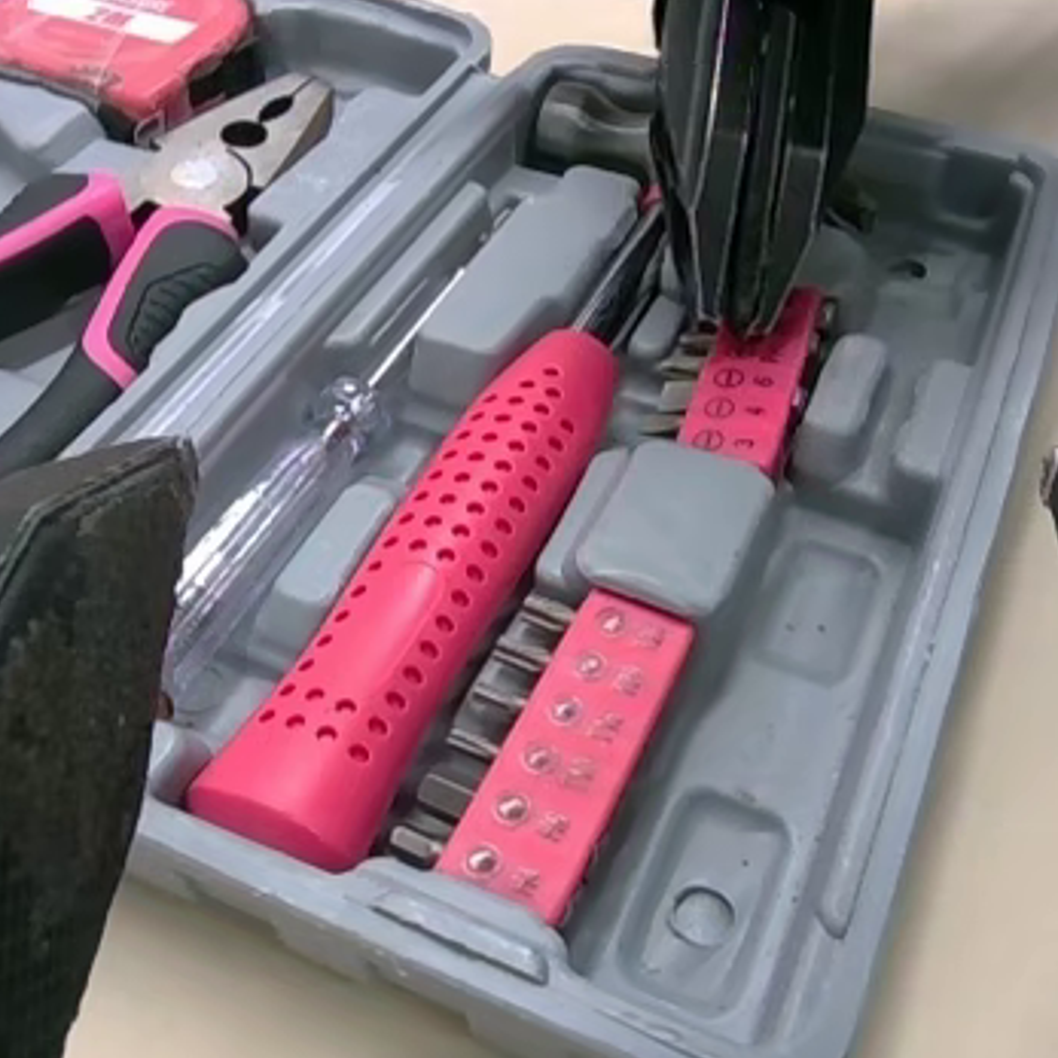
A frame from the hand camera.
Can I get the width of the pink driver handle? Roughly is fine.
about 0.02 m

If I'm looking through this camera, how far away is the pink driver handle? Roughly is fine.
about 0.16 m

